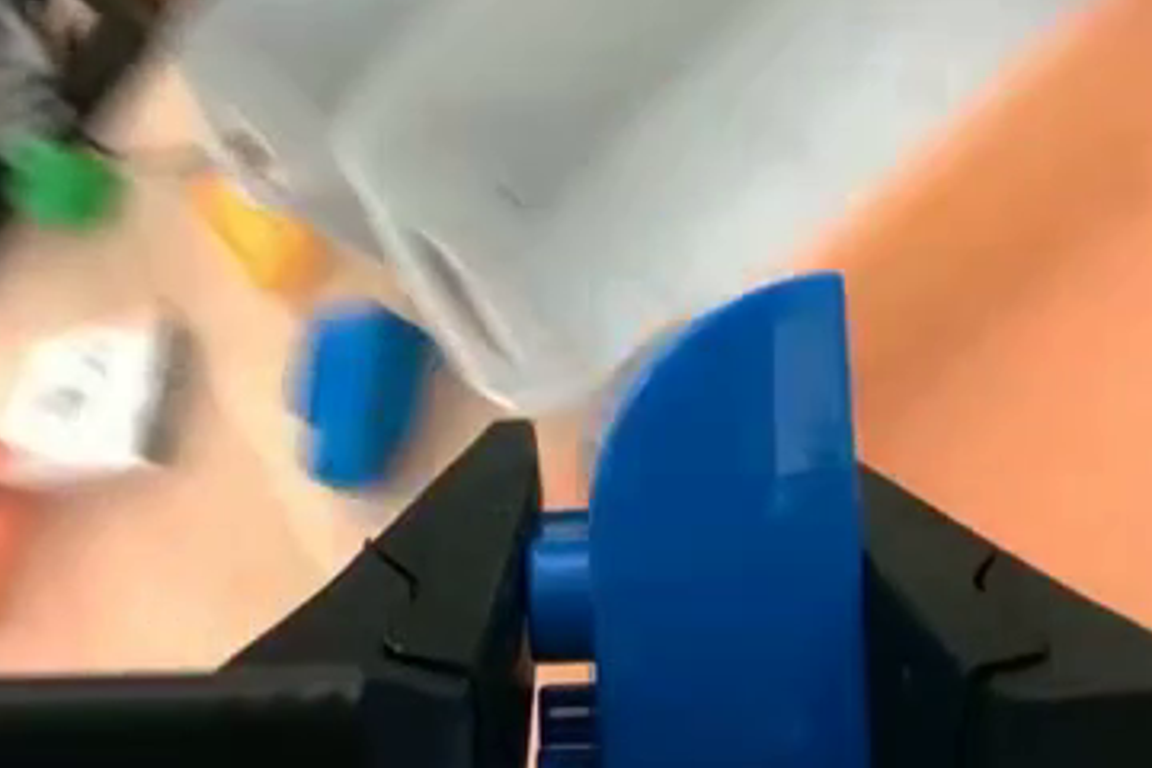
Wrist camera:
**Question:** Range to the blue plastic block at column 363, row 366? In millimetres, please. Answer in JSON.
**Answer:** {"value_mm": 336}

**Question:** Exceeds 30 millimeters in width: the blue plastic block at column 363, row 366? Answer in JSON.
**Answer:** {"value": true}

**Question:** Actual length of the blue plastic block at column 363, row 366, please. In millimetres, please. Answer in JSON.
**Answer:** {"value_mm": 61}

